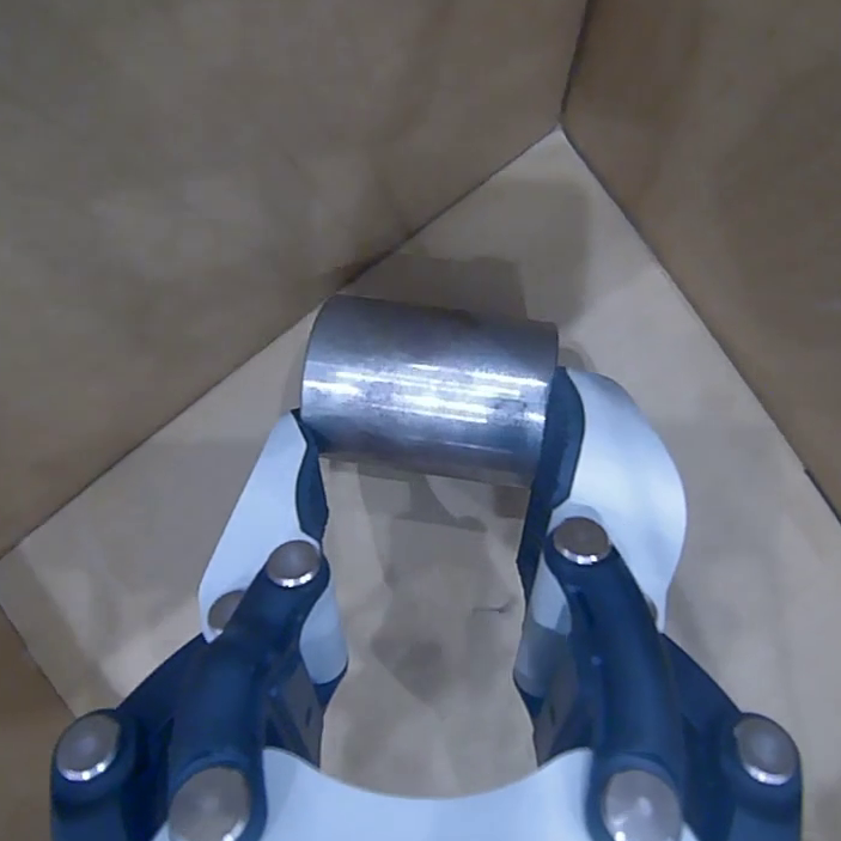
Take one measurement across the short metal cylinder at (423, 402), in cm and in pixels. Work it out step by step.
Actual size ≈ 3.7 cm
Endpoints: (413, 471), (438, 309)
Size in the image = √((438 - 413)² + (471 - 309)²) = 164 px
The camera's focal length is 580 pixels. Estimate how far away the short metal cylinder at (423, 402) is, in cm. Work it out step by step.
Distance from the camera = focal length × actual size / size in the image = 580 × 3.7 / 164 = 13.1 cm
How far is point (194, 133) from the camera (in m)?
0.071
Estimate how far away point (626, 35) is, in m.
0.101
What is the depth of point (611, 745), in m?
0.061
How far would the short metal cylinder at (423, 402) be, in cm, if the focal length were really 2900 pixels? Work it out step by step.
Distance from the camera = focal length × actual size / size in the image = 2900 × 3.7 / 164 = 65.4 cm
